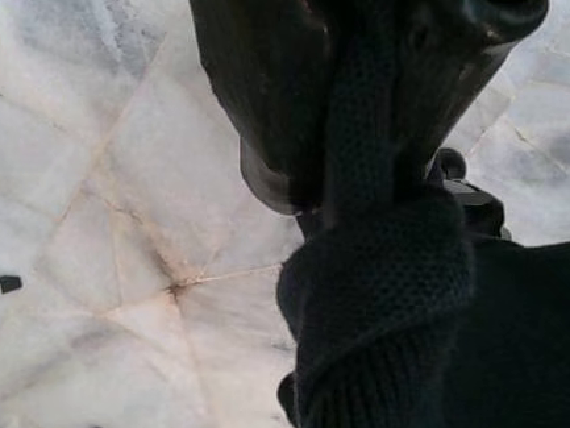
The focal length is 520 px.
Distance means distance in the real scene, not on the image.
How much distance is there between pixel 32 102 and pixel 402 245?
0.84m

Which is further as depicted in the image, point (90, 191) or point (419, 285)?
point (90, 191)

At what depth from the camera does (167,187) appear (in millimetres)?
828

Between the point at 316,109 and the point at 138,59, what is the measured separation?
76.5 cm

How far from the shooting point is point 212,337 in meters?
0.92

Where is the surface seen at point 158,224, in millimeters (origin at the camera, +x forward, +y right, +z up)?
(848, -201, -18)

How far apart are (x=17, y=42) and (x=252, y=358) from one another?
0.61m

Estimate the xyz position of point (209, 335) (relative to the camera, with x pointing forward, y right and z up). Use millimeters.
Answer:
(913, -131, -212)

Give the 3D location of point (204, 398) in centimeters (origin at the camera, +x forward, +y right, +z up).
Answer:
(95.2, -14.7, -33.9)

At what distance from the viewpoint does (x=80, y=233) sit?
85.0 centimetres

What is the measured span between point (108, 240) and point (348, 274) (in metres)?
0.84

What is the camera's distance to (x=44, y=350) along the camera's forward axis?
3.018ft

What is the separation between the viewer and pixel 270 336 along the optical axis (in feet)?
2.99

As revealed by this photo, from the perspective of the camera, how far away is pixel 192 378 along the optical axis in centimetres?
93.7

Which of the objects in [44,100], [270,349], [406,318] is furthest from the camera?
[270,349]

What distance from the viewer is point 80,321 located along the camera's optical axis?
2.955 ft

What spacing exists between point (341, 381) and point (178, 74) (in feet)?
2.50

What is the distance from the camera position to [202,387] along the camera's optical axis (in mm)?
944

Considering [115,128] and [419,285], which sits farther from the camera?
[115,128]

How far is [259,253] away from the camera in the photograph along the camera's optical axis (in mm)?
864

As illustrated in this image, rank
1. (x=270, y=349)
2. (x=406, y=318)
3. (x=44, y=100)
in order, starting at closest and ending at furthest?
(x=406, y=318) → (x=44, y=100) → (x=270, y=349)

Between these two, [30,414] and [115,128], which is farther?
[30,414]

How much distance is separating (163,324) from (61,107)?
0.38m
